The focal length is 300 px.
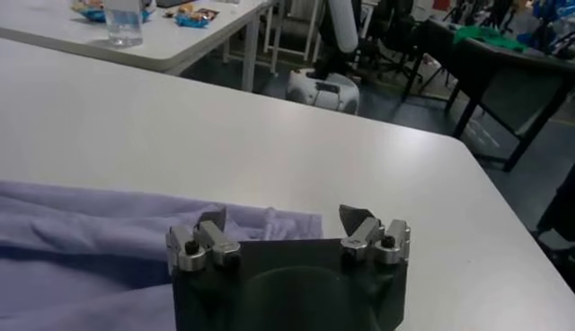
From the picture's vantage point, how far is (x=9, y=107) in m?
0.387

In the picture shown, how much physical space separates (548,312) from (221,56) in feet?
10.774

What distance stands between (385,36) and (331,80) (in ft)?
4.947

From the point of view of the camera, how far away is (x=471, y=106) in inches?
74.89

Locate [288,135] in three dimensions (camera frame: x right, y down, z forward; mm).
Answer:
(-3, -51, 450)

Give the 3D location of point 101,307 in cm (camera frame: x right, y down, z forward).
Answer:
(-13.0, 9.4, 20.2)

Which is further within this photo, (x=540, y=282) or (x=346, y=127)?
(x=346, y=127)

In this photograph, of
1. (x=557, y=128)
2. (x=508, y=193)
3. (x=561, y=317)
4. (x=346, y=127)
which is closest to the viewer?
(x=561, y=317)

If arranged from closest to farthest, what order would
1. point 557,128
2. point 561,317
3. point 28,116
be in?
point 561,317 < point 28,116 < point 557,128

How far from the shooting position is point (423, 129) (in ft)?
8.341

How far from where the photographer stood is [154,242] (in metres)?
0.250

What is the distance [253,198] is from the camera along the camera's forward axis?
32.5 cm

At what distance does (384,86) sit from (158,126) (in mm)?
3210

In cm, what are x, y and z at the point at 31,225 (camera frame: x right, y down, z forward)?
(-21.4, 4.6, 24.4)

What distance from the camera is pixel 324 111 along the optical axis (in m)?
0.539

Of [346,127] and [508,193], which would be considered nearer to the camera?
[346,127]

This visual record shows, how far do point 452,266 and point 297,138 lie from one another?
0.845 feet

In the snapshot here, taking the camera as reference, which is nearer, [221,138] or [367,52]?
[221,138]

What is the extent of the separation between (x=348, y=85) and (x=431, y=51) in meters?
0.807

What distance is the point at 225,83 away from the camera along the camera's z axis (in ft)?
8.486

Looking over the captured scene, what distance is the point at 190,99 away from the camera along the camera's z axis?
49.0cm

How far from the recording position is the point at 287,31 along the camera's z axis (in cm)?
426.2

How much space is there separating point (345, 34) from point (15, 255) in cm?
210.8
